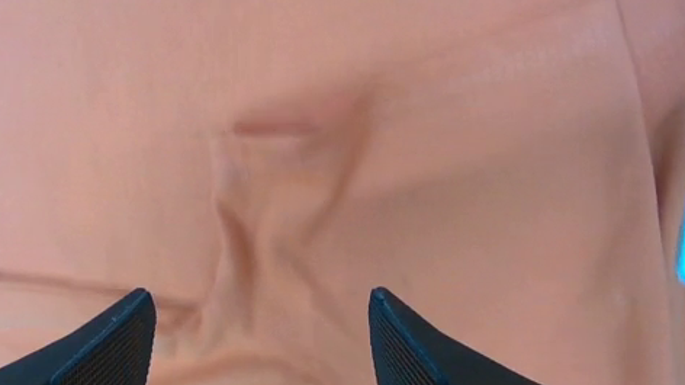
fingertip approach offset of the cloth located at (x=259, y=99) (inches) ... 4
